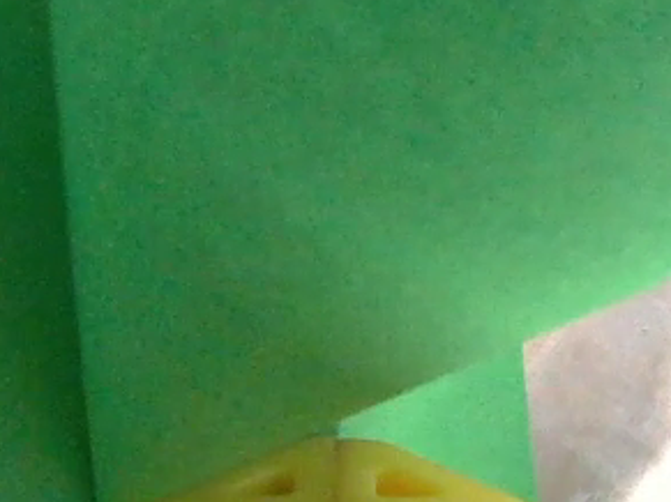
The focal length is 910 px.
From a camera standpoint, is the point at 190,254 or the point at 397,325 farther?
the point at 397,325

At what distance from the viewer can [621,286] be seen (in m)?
0.14

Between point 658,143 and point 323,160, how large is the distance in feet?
0.23

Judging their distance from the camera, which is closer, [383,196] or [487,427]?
[383,196]

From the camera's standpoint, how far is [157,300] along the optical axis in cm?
6.9

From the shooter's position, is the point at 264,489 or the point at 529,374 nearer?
the point at 264,489

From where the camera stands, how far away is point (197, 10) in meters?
0.06

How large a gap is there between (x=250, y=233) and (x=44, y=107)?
0.02 metres

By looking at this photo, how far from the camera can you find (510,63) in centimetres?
8.9

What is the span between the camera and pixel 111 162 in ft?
0.20

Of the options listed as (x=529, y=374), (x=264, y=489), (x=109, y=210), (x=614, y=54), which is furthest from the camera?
(x=529, y=374)

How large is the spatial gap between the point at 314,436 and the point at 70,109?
47mm

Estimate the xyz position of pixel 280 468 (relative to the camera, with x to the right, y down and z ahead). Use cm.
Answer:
(-0.5, 2.0, 8.6)

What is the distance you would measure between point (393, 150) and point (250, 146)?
17 millimetres

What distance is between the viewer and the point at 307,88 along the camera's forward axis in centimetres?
7.1

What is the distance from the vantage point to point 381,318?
0.09 meters

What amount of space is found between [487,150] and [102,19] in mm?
48

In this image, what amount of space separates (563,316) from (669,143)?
0.097ft

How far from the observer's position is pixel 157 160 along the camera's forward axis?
0.06 m

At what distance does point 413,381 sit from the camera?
102 millimetres

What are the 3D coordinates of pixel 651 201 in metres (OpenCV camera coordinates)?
(0.046, -0.007, 0.133)

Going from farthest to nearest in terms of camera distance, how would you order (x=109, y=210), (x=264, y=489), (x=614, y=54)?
(x=614, y=54) → (x=264, y=489) → (x=109, y=210)

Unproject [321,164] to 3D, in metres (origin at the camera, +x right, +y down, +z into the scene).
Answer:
(-0.001, -0.007, 0.076)
